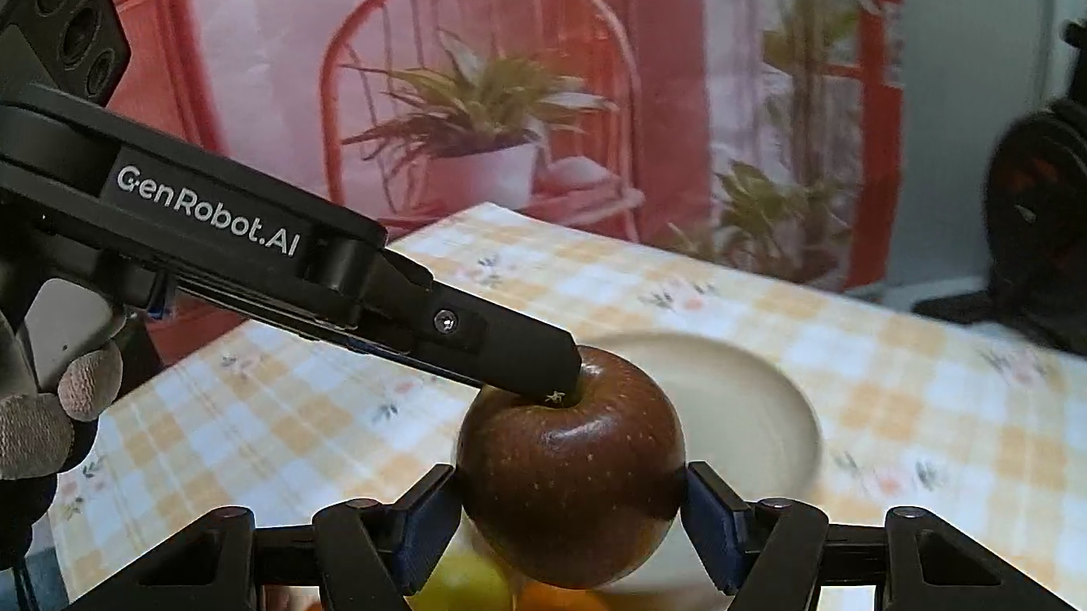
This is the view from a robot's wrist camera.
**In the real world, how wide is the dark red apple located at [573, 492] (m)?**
0.053 m

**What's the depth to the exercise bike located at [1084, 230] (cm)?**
87.3 cm

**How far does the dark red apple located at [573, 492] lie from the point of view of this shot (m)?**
0.124 m

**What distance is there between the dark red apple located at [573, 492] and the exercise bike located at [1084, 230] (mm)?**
1304 mm

